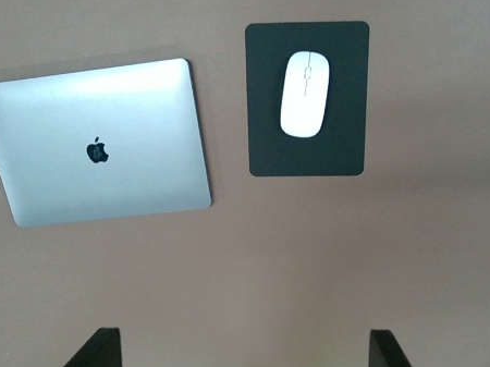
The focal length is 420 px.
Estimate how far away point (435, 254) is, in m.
0.65
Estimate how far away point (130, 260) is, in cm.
65.9
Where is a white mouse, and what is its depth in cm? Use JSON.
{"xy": [305, 92], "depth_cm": 55.4}
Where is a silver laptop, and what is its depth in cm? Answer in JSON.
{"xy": [97, 144], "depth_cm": 59.9}
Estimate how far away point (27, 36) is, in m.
0.57
